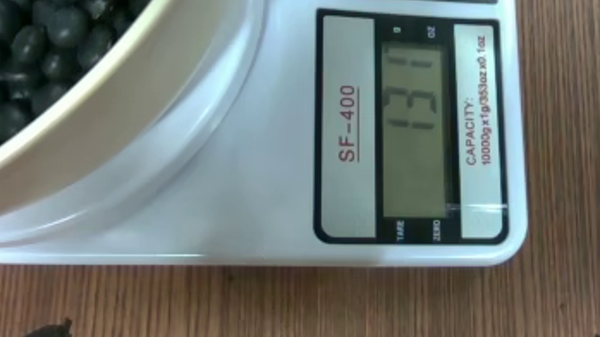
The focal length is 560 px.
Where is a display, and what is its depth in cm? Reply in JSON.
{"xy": [411, 64], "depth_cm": 16.4}
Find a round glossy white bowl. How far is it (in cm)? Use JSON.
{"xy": [121, 109], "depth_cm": 8.4}
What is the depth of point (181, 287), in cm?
17.1
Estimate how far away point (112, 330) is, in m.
0.17
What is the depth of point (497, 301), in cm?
17.2
